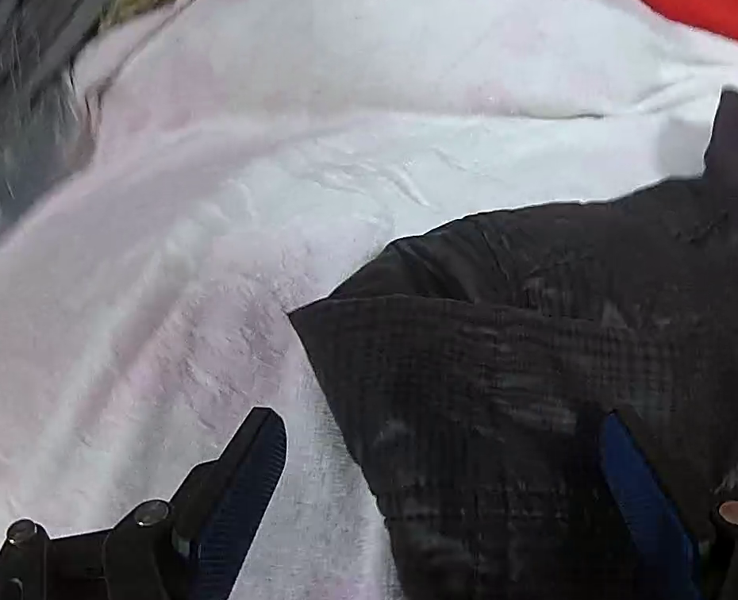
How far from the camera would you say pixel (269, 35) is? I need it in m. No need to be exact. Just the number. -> 0.33
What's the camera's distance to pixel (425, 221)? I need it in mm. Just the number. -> 235
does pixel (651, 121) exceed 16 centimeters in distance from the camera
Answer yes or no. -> Yes.
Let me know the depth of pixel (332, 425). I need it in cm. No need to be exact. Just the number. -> 17
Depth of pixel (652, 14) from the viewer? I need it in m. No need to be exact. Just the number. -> 0.34
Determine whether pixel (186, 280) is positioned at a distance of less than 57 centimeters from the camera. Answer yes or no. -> Yes.
